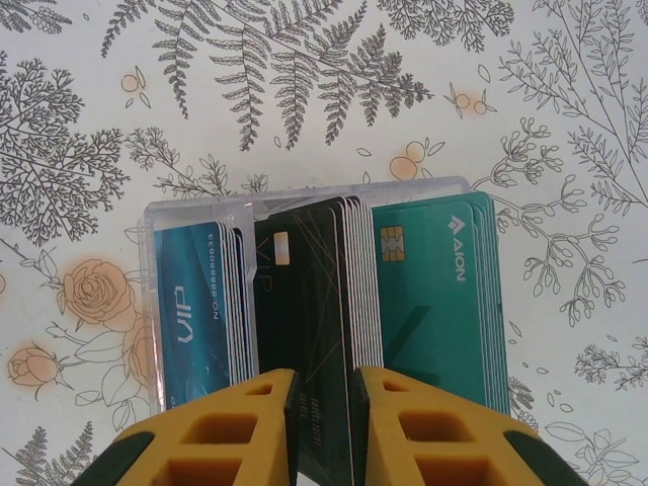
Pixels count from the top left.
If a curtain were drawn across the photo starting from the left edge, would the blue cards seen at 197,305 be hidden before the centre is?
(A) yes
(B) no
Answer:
(A) yes
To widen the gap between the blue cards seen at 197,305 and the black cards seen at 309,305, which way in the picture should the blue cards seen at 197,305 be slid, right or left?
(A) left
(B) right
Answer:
(A) left
